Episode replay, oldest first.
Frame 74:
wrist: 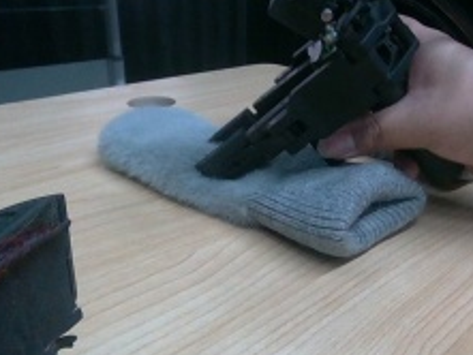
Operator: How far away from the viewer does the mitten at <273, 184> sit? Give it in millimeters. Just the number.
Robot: 258
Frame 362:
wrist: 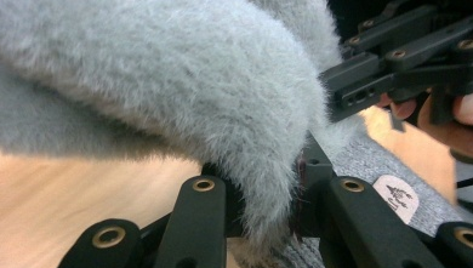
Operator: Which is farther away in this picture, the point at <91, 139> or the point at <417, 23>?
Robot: point at <417, 23>
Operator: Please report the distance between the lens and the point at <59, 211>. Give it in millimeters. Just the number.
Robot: 230
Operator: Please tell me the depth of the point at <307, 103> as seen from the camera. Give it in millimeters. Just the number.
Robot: 91
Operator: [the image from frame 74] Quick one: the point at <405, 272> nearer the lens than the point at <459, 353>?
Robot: no
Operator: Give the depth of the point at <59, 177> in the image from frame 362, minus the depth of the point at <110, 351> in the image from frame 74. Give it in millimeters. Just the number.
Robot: 73
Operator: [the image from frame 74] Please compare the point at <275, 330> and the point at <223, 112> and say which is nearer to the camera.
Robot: point at <275, 330>
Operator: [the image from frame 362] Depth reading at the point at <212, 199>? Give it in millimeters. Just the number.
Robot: 65
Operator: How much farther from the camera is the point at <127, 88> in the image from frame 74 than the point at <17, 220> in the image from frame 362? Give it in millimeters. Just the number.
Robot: 337
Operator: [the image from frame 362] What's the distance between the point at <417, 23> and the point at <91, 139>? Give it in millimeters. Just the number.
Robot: 165
